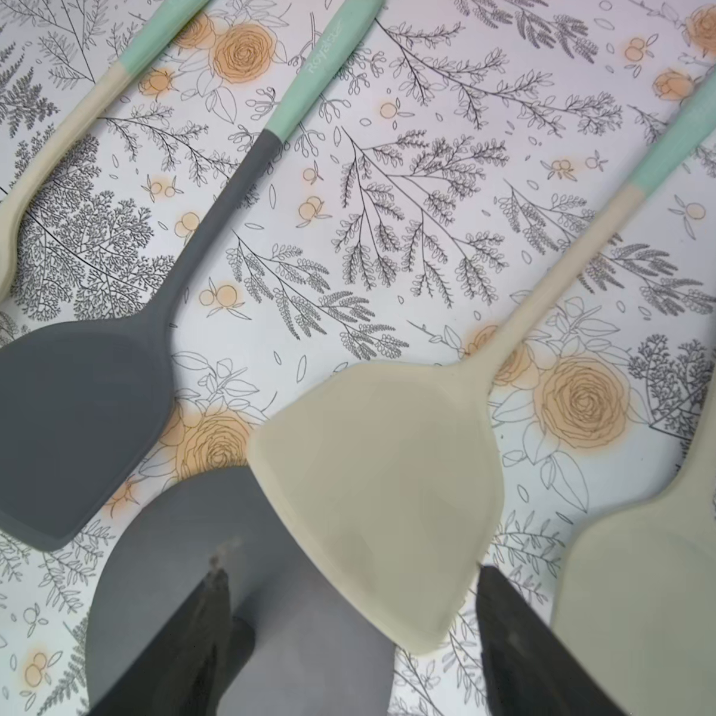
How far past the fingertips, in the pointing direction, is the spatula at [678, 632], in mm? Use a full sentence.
Depth-wise, along the approach, the spatula at [678, 632] lies in front of the fingers by 29mm.
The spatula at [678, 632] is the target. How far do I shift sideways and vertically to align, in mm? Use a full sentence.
Pointing the fingers straight at the spatula at [678, 632] calls for a shift of 122mm to the right and 62mm down.
